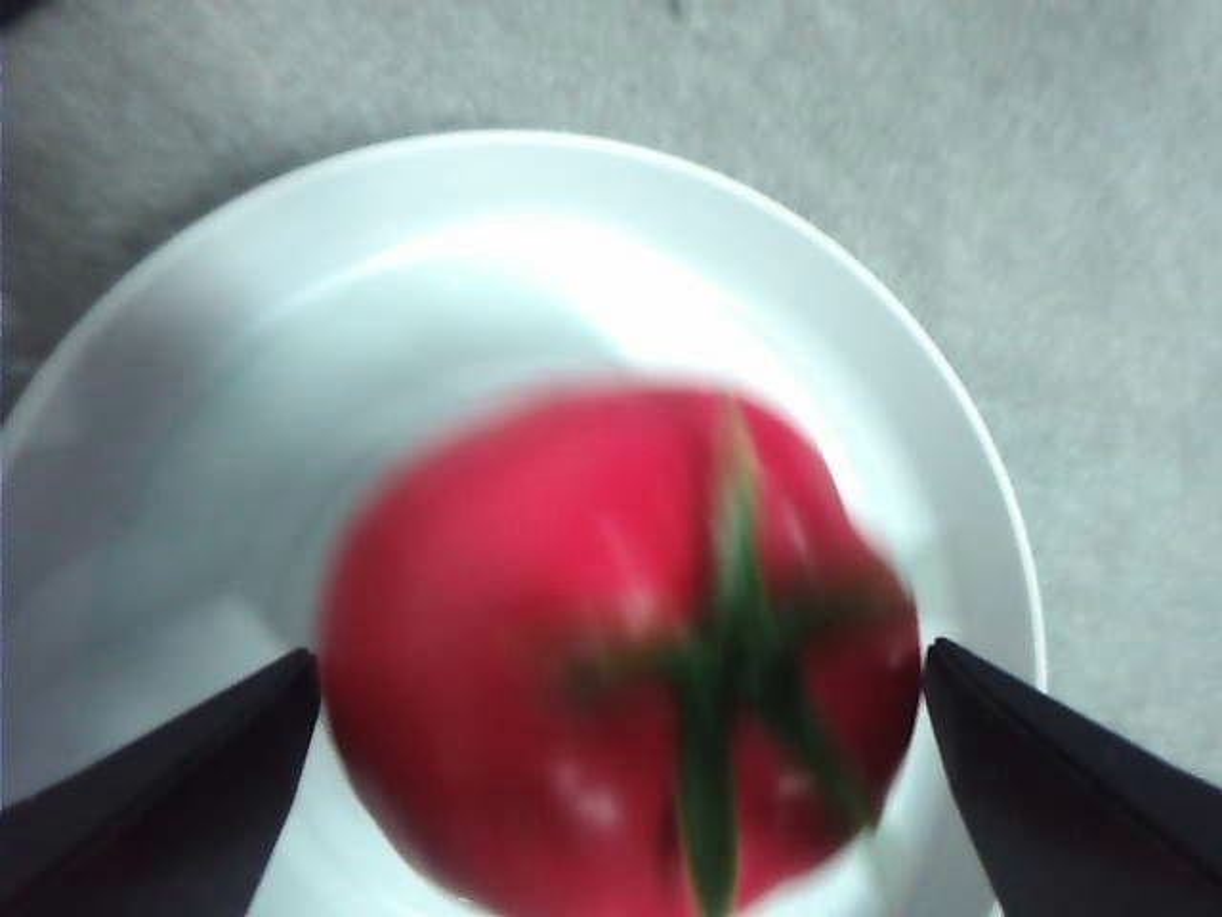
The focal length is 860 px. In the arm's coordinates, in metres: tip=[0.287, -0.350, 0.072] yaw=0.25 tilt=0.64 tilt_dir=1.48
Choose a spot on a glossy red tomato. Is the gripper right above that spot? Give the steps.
Glossy red tomato: at (537, 554)
Where the gripper would land: (632, 667)
Offset right in the picture ≈ -0.016 m
Offset up in the picture ≈ 0.013 m
Picture right, in the arm's axes = (cos(yaw), sin(yaw)) = (cos(0.25), sin(0.25)) = (0.969, 0.247)
Picture up, in the arm's axes = (-sin(yaw), cos(yaw)) = (-0.247, 0.969)
Move = offset right × picture right + offset up × picture up = -0.016 × (0.969, 0.247) + 0.013 × (-0.247, 0.969) = (-0.019, 0.009) m
New position = tip + move = (0.287, -0.350) + (-0.019, 0.009) = (0.268, -0.341) m
Distance to move = √((-0.019)² + 0.009²) = 0.021 m
Lined up (within 0.02 m)? 0.021 ≥ 0.02, so no
